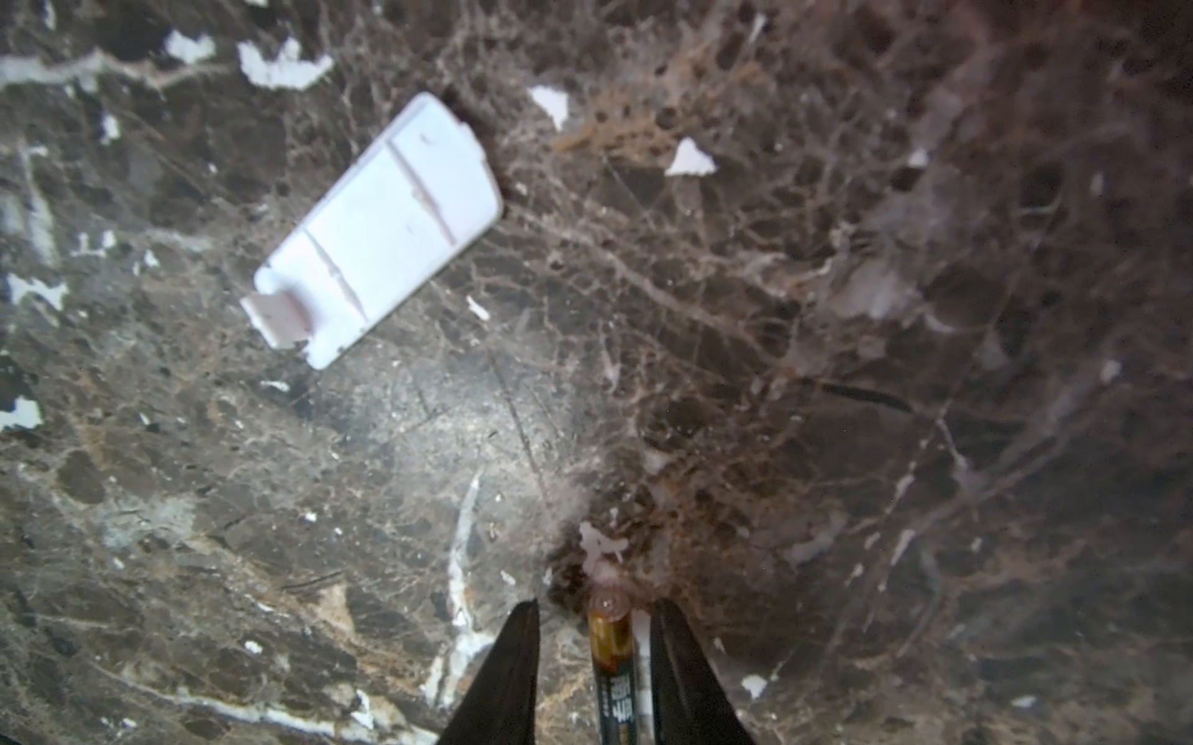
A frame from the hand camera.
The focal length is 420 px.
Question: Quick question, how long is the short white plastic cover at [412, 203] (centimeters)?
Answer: about 6.0 centimeters

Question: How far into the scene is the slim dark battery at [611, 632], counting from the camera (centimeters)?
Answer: about 9.8 centimeters

